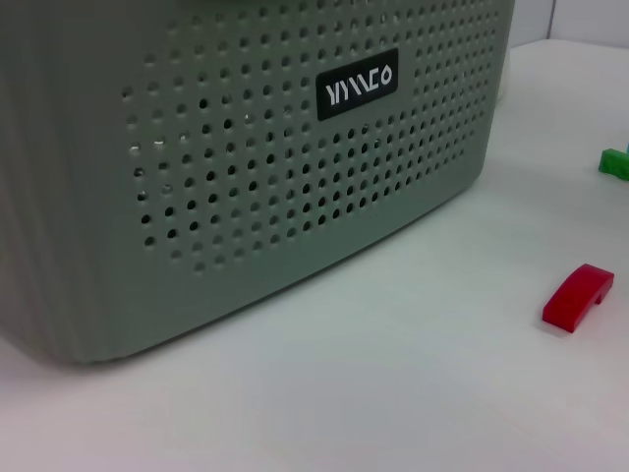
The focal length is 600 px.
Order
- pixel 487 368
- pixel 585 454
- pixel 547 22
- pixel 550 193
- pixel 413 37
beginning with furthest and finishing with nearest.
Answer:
pixel 547 22 > pixel 550 193 > pixel 413 37 > pixel 487 368 > pixel 585 454

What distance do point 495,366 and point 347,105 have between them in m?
0.139

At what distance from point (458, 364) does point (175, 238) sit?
13.6 centimetres

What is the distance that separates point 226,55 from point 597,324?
0.215 metres

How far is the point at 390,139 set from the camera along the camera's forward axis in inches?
12.78

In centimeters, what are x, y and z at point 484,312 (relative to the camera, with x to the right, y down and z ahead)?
(8.9, 3.6, 30.3)

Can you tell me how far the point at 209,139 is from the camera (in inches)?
9.55

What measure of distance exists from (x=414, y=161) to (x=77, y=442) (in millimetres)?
225

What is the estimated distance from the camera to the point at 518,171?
1.519ft

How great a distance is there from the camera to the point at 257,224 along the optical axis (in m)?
0.277

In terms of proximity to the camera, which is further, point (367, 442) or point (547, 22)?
point (547, 22)

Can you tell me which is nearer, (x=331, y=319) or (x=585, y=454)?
(x=585, y=454)

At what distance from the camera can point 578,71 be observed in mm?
739

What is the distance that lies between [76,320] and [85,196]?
0.187 feet

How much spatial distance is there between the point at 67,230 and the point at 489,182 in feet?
1.041

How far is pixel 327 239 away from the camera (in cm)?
31.5

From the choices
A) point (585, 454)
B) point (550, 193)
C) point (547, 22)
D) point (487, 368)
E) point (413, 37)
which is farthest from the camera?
point (547, 22)

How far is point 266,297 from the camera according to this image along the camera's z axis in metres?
0.314

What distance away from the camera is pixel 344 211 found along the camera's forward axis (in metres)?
0.315

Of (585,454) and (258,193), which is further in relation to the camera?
(258,193)

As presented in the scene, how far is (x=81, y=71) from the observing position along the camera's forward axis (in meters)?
0.200

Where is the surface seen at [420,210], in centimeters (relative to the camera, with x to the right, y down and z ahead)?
(7.0, -1.8, 37.5)

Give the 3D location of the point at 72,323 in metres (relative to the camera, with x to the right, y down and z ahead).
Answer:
(-0.097, 0.034, 0.248)
